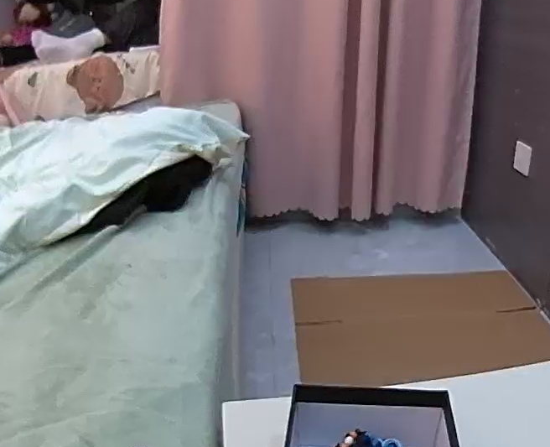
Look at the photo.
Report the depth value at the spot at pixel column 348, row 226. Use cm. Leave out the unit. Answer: 185.0
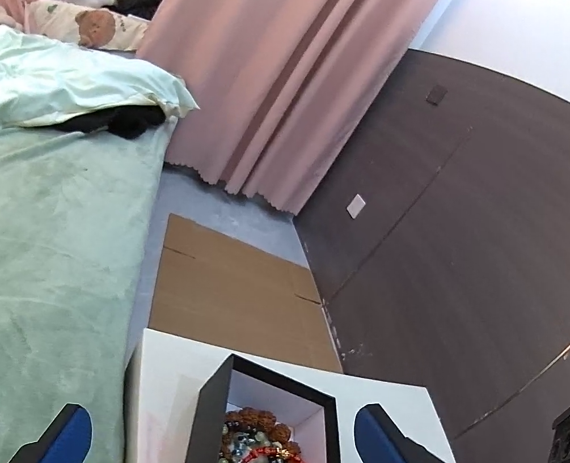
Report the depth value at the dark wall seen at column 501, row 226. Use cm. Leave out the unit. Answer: 85.5
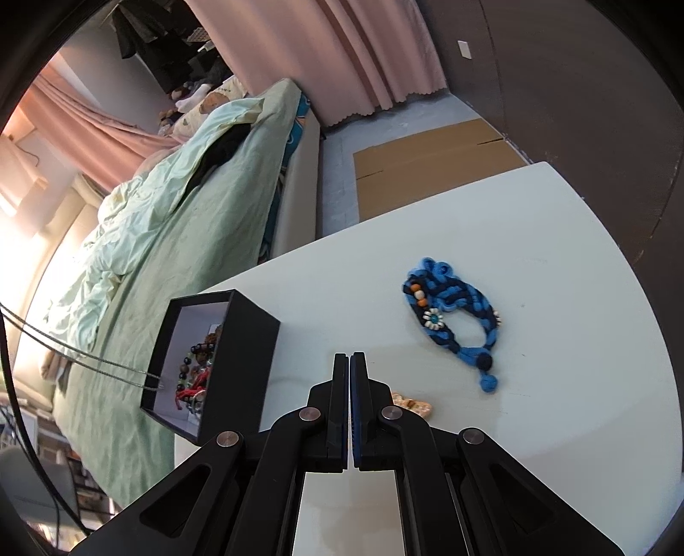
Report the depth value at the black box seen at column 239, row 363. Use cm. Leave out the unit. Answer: 17.6
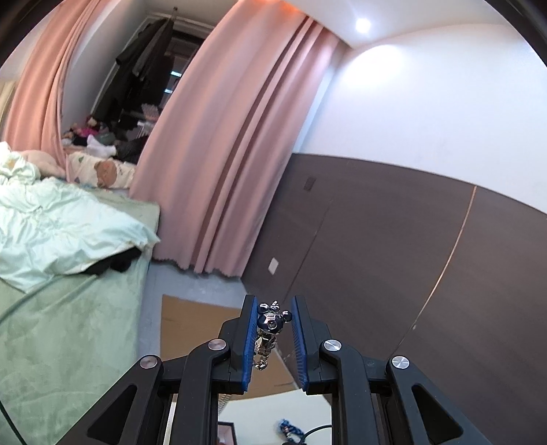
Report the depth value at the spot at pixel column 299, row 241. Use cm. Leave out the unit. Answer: 137.5
